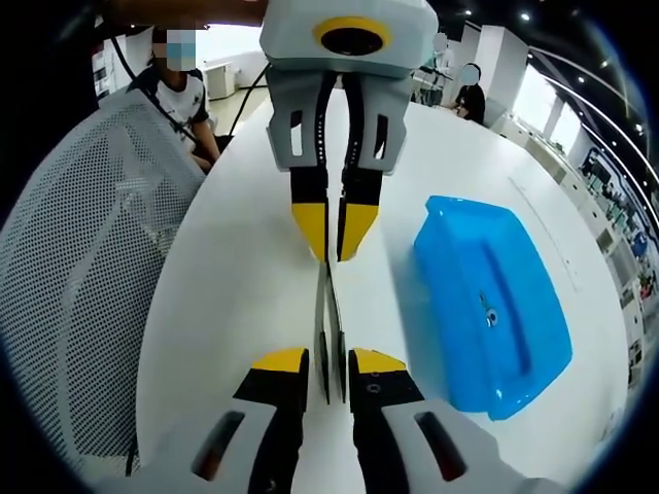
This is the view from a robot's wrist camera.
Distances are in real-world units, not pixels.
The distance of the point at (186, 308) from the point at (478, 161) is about 53.9 cm.
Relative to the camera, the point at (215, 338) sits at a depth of 12.7 cm.
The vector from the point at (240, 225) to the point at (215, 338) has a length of 10.4 cm.
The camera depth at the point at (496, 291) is 16.8 cm.
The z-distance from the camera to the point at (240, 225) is 18.8 cm.
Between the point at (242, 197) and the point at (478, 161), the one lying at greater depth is the point at (478, 161).
